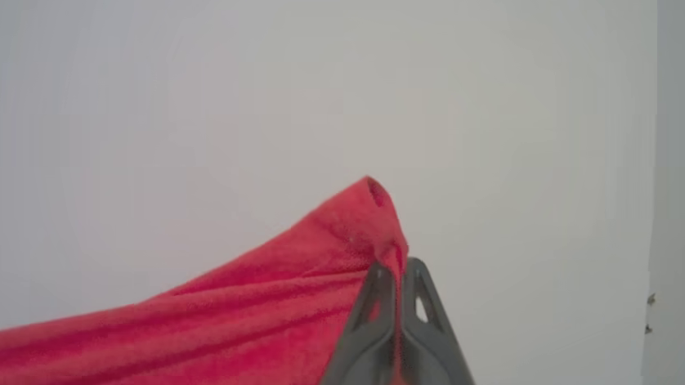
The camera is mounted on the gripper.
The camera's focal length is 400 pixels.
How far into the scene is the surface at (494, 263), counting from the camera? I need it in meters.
0.331 meters

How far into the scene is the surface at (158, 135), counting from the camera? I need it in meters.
0.380 meters

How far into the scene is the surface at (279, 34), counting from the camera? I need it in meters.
0.366 meters

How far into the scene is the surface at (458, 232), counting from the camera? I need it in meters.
0.324 meters

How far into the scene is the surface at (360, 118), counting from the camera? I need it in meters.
0.367 meters

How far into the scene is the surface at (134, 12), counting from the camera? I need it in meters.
0.374 meters

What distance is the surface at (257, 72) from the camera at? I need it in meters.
0.368 meters

